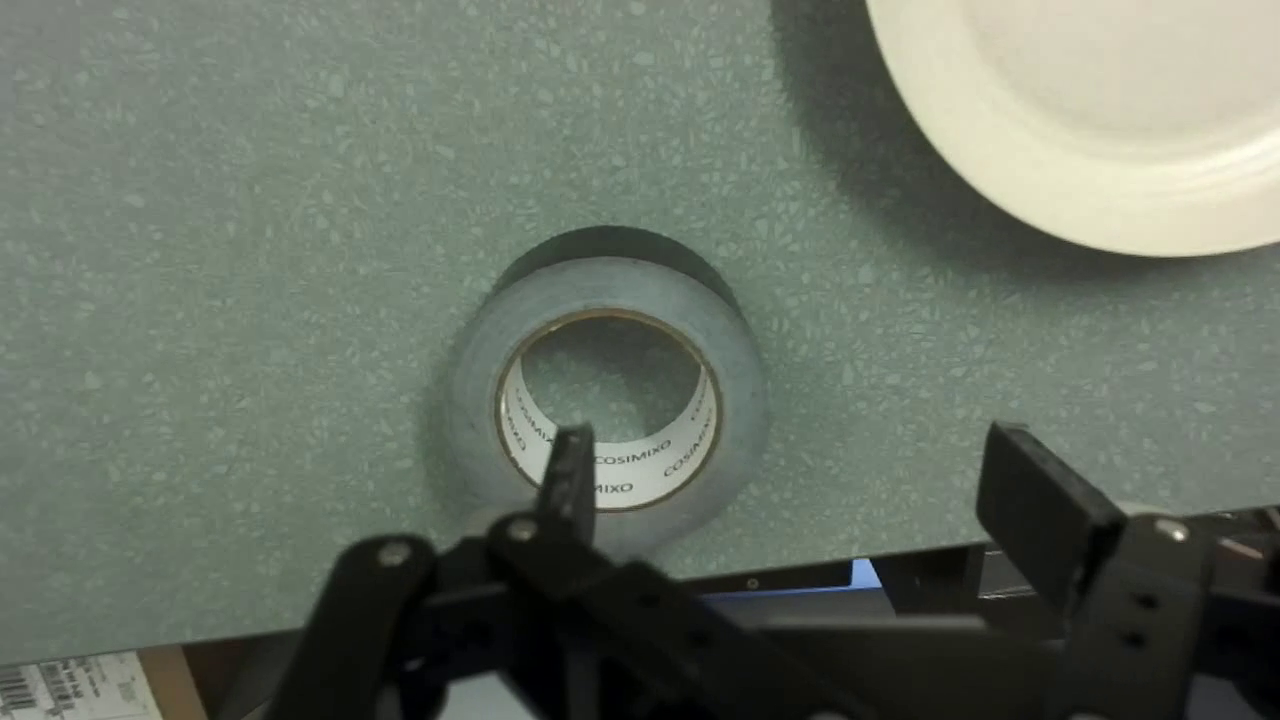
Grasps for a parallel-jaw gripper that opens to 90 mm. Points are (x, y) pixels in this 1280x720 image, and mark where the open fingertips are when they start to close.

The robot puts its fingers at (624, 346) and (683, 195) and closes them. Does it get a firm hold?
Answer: Yes

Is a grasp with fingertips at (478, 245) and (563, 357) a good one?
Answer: Yes

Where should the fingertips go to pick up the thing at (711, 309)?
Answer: [[648, 335], [669, 223]]

